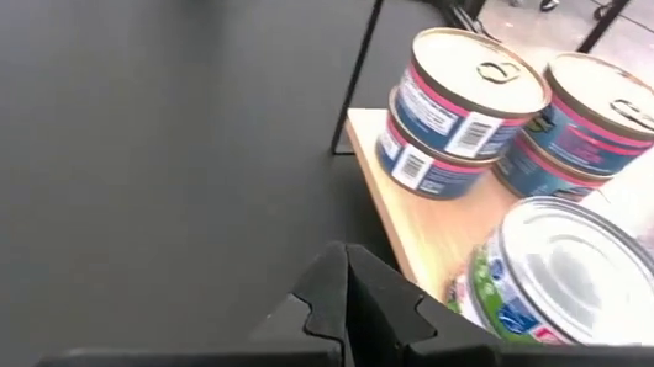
**Question:** Taking 10 cm as the threshold, is point (645, 142) beyond it from the camera? Write 1 for yes and 0 for no.
**Answer:** 1

**Question:** Answer this for the image: point (254, 80) closer to the camera than the shelf near (430, 219)? Write 1 for yes and 0 for no.
**Answer:** 0

**Question:** Find any pink-and-blue tins. Give the pixel, then the depth in centimetres.
**Answer:** (453, 115), 23.9 cm

